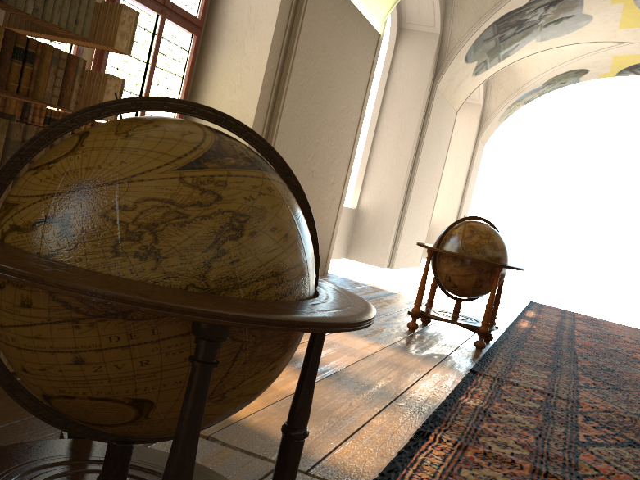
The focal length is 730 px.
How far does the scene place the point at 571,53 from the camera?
20923 mm

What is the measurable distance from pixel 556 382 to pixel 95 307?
6098mm

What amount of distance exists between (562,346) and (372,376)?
4.98 m

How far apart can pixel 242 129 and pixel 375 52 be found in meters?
9.91

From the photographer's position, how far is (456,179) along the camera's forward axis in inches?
918

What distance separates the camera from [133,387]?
1743mm

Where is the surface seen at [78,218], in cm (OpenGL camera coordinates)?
(-56, 5, -171)

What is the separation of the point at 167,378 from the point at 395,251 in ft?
48.3

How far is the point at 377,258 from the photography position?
16039mm

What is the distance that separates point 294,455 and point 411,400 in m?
2.89

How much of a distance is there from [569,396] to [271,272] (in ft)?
17.3

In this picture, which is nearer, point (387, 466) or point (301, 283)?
point (301, 283)

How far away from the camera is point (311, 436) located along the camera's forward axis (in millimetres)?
3887

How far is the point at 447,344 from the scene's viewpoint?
309 inches

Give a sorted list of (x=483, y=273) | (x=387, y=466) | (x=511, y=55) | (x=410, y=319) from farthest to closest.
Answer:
(x=511, y=55) > (x=410, y=319) > (x=483, y=273) > (x=387, y=466)

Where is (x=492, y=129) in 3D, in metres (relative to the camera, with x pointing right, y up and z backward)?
(5.80, 3.71, -24.34)

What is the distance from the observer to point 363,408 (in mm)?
4645

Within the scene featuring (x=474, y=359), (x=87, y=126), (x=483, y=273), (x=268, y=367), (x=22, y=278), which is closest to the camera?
(x=22, y=278)

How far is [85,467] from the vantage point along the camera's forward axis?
236 centimetres

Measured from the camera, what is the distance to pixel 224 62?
8.58 m

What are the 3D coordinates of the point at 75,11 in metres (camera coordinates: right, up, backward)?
(-1.35, 1.27, -4.08)

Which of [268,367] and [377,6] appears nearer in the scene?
[268,367]
